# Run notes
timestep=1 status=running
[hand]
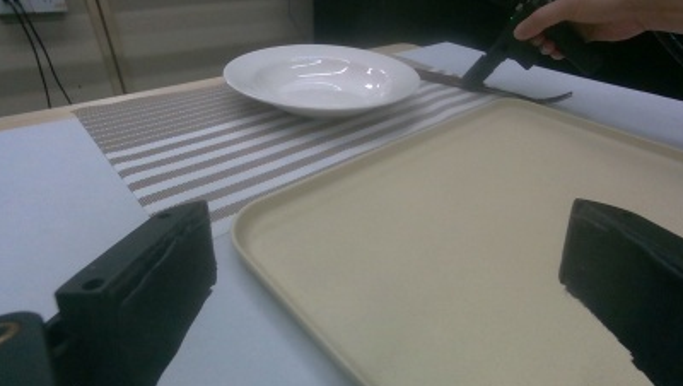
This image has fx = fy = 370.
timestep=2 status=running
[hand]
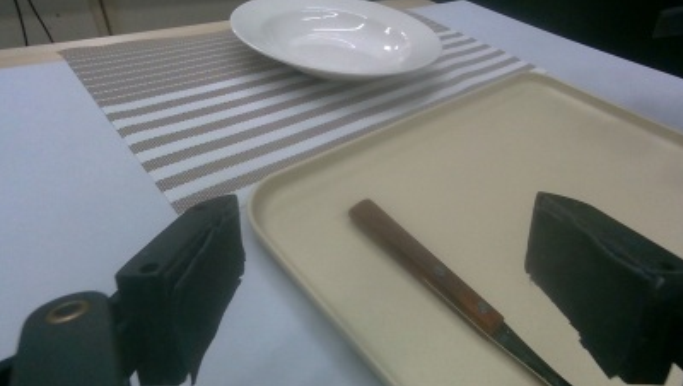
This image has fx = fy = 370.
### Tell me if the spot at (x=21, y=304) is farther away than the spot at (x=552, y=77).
no

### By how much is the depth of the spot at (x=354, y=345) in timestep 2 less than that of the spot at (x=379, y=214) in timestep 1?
0.099 meters

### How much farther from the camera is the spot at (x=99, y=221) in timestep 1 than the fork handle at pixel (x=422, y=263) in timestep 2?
0.052 meters

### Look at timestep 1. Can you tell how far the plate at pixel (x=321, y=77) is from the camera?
0.468 meters

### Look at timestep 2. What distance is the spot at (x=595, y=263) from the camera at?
0.072 meters

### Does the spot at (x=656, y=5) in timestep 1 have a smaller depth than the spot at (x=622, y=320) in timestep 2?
no

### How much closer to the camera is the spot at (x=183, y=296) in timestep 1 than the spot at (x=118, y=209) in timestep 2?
0.138 meters

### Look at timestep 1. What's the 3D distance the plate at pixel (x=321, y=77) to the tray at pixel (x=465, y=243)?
0.308 meters

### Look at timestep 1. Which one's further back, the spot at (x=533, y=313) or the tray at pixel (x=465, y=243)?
the tray at pixel (x=465, y=243)

